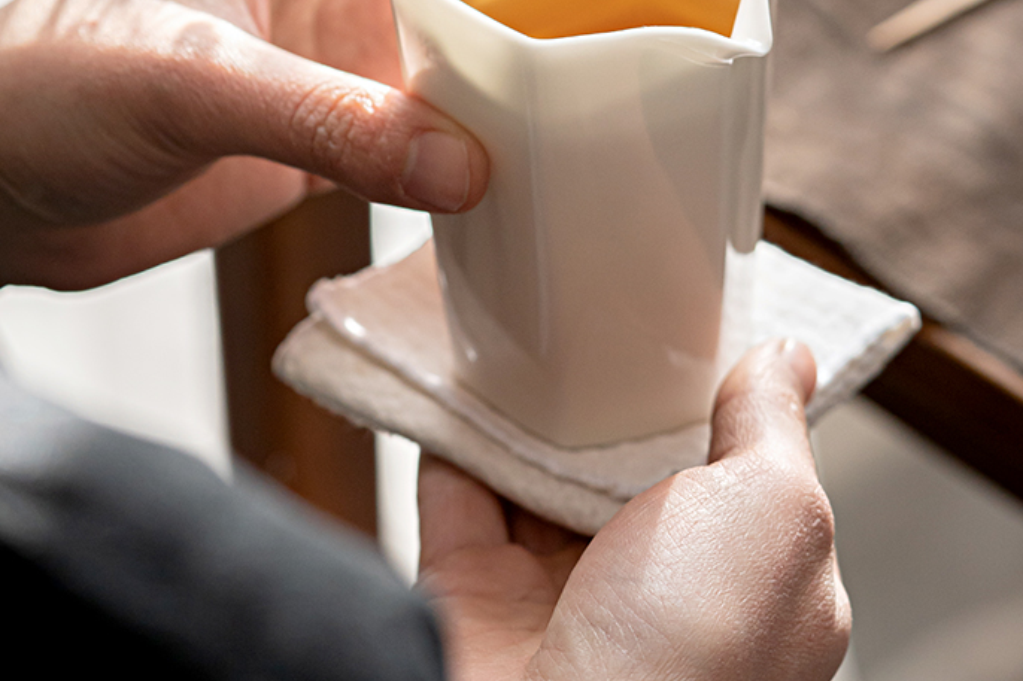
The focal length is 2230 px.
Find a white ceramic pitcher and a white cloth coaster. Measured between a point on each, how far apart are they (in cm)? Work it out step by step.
White ceramic pitcher: pixel (591, 116), depth ≈ 35.2 cm
White cloth coaster: pixel (561, 485), depth ≈ 40.5 cm
Gap in the image plane ≈ 6.7 cm
Depth gap = 40.5 - 35.2 = 5.3 cm
Distance = √(gap in the image plane² + depth gap²) = √(6.7² + 5.3²) = 8.5 cm
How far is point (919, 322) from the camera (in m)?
0.430
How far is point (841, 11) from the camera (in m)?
0.498
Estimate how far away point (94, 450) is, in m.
0.262
